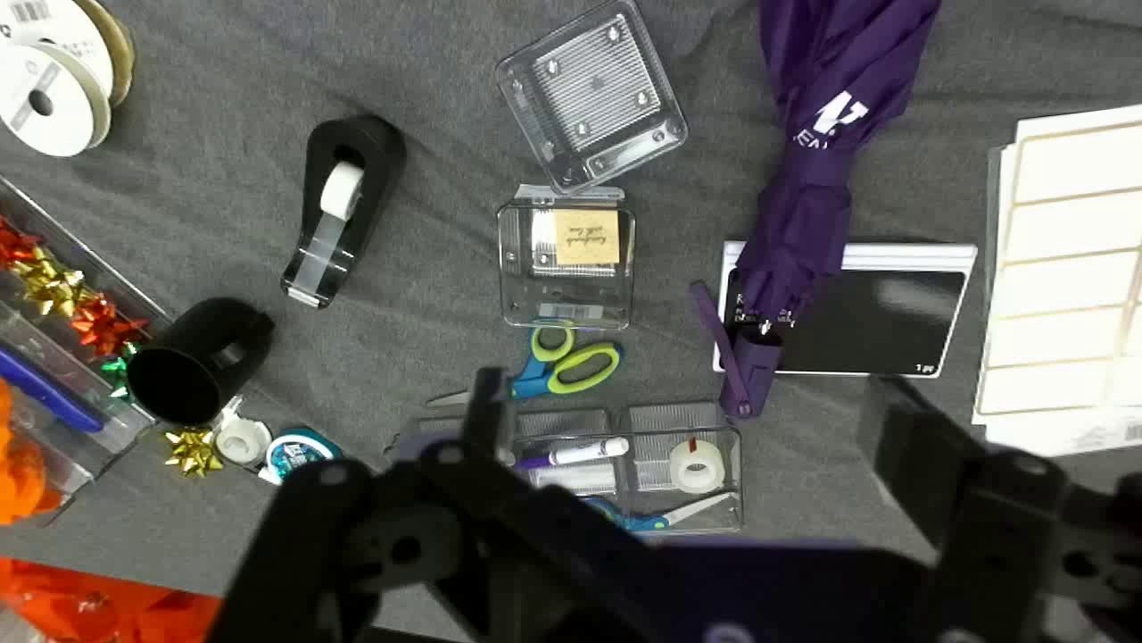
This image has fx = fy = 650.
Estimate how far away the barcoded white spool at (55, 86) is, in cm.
49.2
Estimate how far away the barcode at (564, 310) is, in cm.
51.6
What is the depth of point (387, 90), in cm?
50.2
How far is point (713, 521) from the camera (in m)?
0.660
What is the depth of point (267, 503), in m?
0.745
